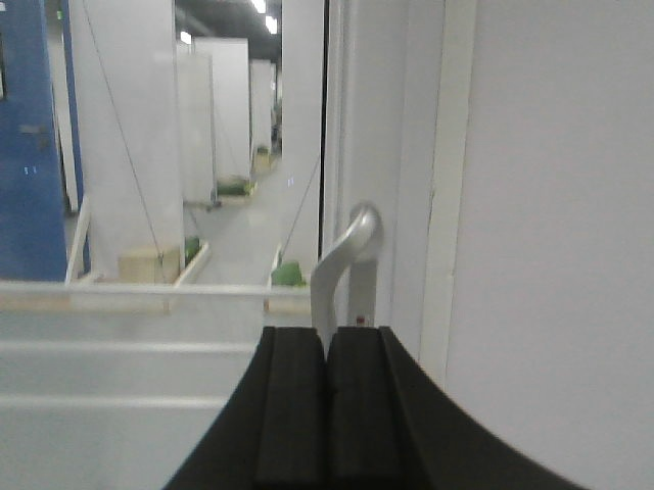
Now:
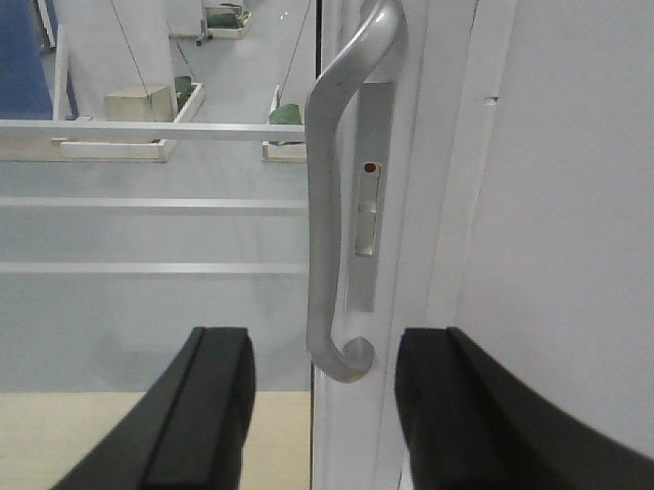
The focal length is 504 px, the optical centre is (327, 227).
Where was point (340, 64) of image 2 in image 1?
[336, 251]
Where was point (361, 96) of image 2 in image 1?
[351, 270]
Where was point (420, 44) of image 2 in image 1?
[393, 236]
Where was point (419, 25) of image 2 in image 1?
[392, 224]
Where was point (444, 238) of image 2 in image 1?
hidden
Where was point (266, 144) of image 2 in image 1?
[280, 301]
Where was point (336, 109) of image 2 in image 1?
[334, 279]
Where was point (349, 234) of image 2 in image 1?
hidden
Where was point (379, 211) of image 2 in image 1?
hidden
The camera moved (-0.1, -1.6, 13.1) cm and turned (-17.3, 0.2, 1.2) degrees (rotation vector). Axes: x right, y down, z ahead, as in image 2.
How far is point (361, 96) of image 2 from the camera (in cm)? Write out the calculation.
Match in image 1: (351, 270)
Lens distortion: small
With the camera's turn undone = (351, 270) rotated by (17.3, -0.2, -1.2) degrees = (349, 115)
Shift in y = 115 - 96 = 19 px
Pixels from centre = 115 - 227 = -112 px
Depth = (focal length * move down - pixels from centre * move ahead) / shift = (504 * (-1.6) - (-112) * 13.1) / 19 = (-806.4 - (-1467.2)) / 19 = 660.8 / 19 = 34.8 cm
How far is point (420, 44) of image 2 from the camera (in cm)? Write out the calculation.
Match in image 1: (393, 236)
Lens distortion: small
With the camera's turn undone = (393, 236) rotated by (17.3, -0.2, -1.2) degrees = (392, 78)
Shift in y = 78 - 44 = 34 px
Pixels from centre = 78 - 227 = -149 px
Depth = (focal length * move down - pixels from centre * move ahead) / shift = (504 * (-1.6) - (-149) * 13.1) / 34 = (-806.4 - (-1951.9)) / 34 = 1145.5 / 34 = 33.7 cm
